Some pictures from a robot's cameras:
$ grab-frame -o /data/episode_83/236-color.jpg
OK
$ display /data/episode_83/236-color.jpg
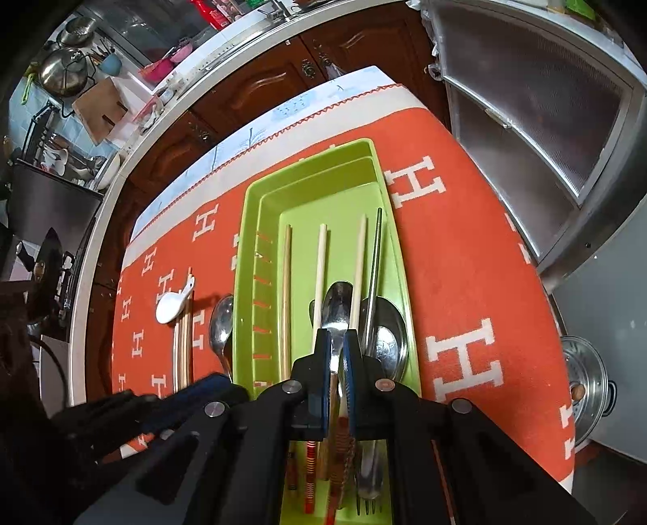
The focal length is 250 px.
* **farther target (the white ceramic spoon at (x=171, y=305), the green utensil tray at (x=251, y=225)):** the white ceramic spoon
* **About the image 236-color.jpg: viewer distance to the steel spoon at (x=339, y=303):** 0.170m
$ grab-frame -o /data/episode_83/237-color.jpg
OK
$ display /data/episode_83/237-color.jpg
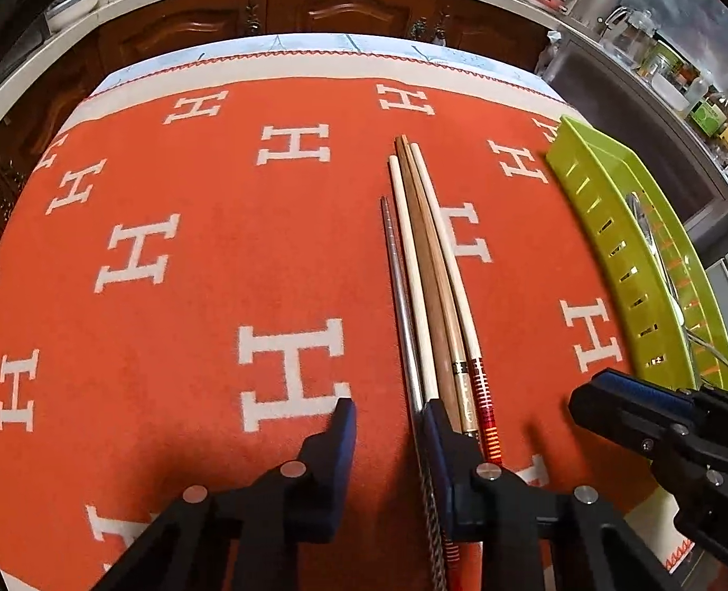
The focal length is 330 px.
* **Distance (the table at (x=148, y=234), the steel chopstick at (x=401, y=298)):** 0.144m
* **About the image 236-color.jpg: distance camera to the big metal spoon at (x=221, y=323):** 0.214m
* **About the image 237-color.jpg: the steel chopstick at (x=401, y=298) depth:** 0.152m
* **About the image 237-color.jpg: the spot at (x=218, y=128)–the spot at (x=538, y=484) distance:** 0.296m
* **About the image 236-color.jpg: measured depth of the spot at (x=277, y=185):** 0.210m
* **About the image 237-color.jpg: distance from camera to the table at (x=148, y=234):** 0.151m
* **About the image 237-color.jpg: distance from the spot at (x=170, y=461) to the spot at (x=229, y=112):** 0.237m
